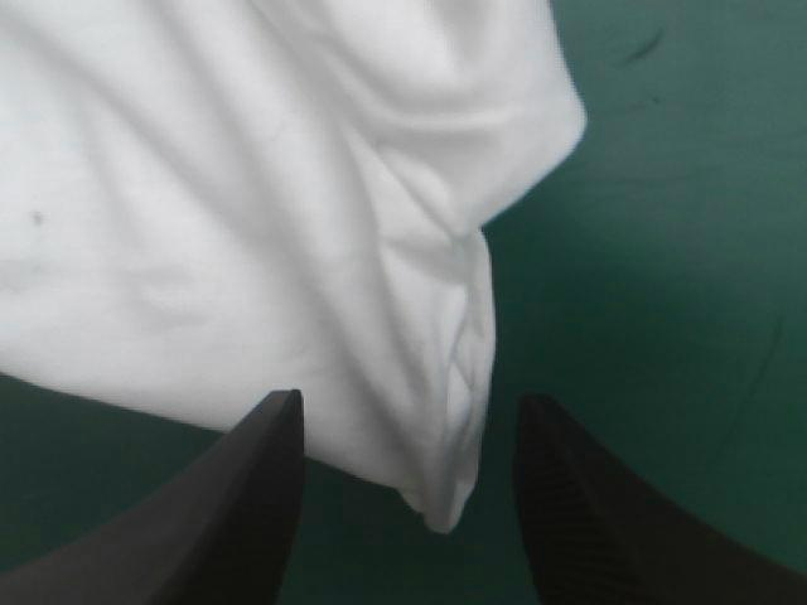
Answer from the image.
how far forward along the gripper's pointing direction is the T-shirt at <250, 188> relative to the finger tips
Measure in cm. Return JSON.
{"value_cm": 2.1}
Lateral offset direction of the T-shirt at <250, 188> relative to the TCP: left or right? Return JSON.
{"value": "left"}
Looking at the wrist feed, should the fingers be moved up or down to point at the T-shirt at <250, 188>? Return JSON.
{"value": "up"}
